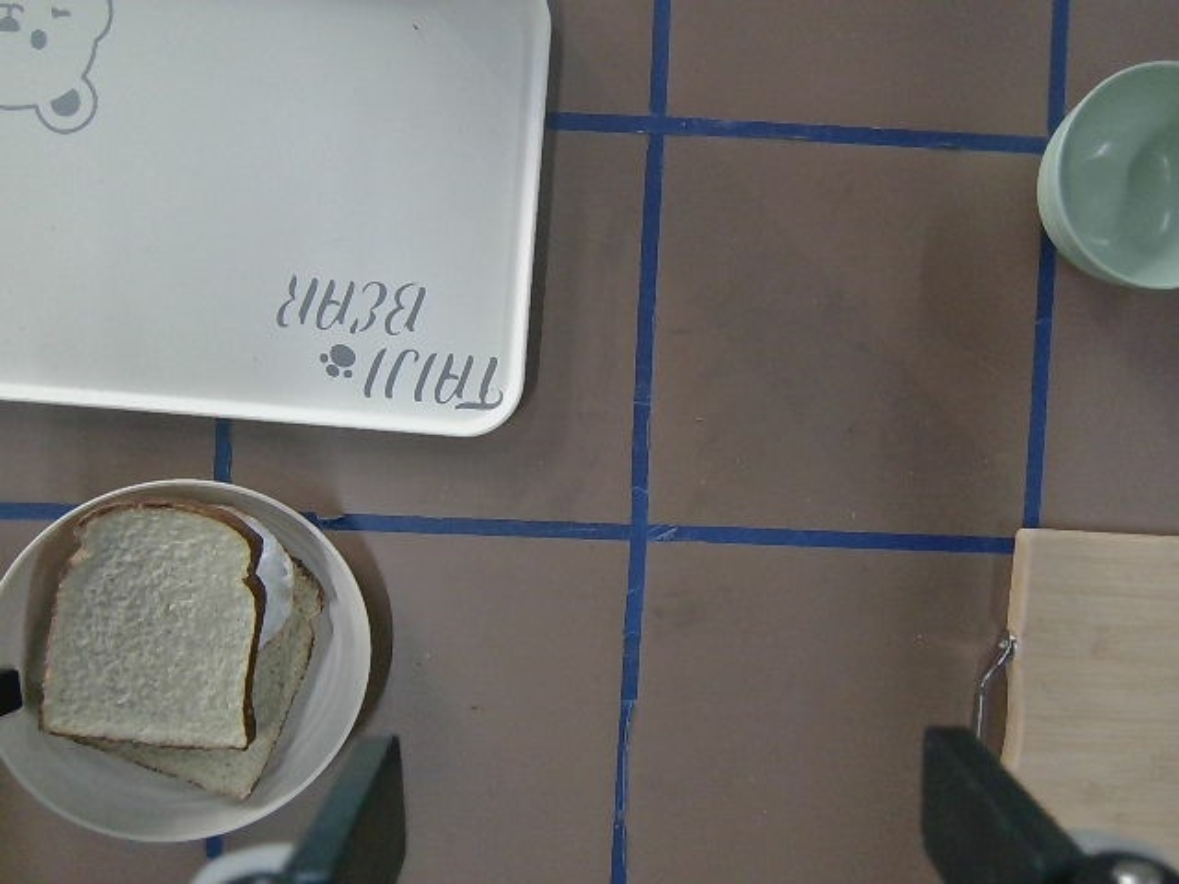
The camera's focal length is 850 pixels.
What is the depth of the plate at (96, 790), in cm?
49.0
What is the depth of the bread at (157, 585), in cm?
47.1
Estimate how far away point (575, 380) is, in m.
0.500
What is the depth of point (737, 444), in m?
0.504
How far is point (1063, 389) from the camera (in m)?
0.508
